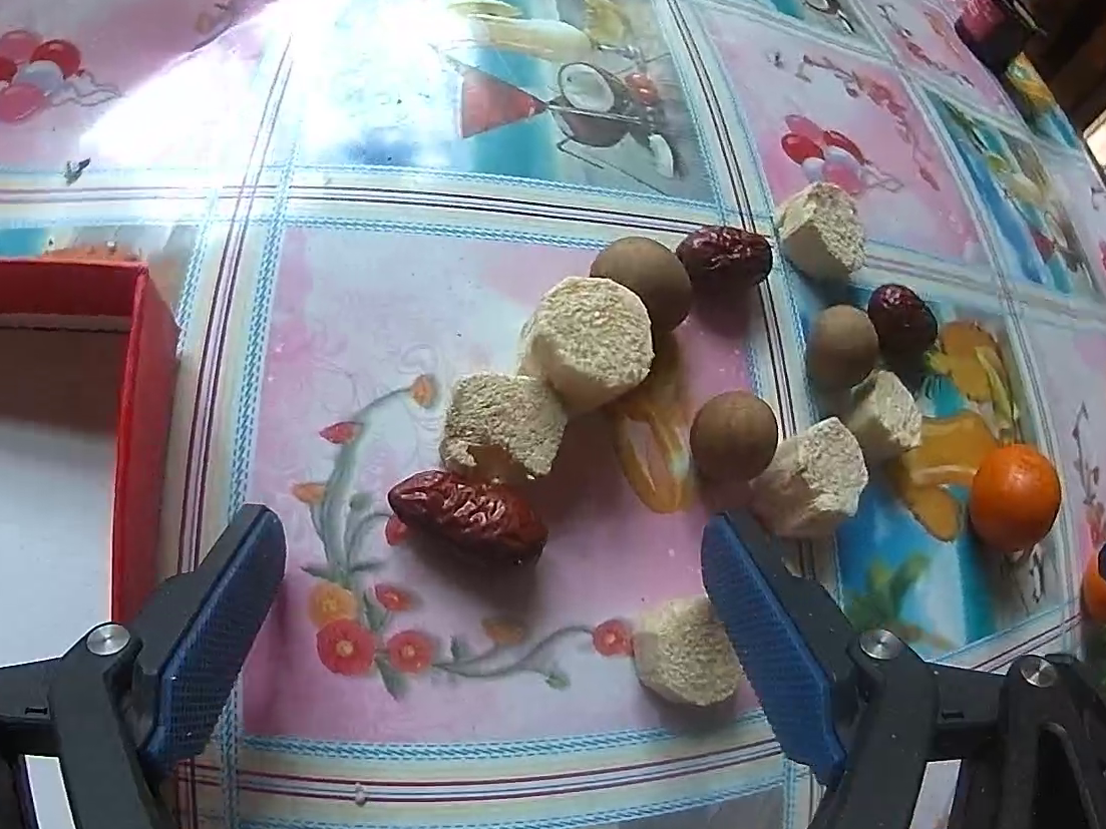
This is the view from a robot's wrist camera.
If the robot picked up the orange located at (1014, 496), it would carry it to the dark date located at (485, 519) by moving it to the left in the frame.
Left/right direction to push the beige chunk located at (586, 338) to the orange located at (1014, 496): right.
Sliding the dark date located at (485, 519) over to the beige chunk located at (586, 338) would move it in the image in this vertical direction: up.
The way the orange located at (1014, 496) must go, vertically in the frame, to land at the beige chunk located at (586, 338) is up.
